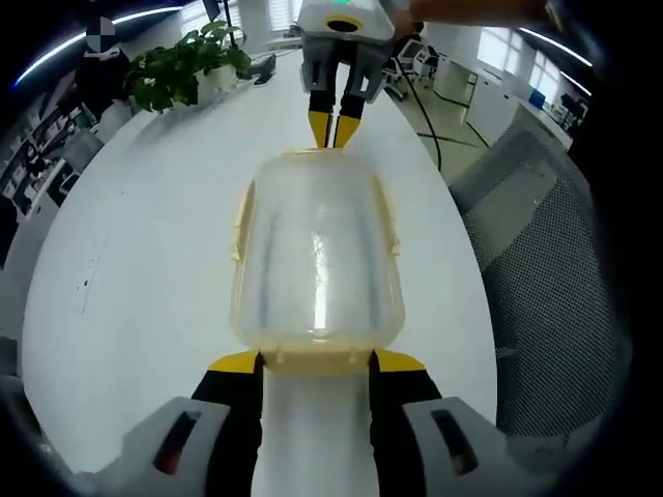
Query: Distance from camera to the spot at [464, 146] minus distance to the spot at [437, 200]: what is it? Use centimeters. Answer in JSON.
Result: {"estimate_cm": 148.6}
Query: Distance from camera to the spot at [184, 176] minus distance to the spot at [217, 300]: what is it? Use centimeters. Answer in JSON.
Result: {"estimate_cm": 11.2}
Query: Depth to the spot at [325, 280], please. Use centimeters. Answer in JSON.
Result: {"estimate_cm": 19.5}
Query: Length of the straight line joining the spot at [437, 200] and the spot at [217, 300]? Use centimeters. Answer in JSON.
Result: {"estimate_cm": 30.0}
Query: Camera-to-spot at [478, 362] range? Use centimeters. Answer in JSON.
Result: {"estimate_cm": 16.0}
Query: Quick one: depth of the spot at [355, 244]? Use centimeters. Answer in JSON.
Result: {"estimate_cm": 21.0}
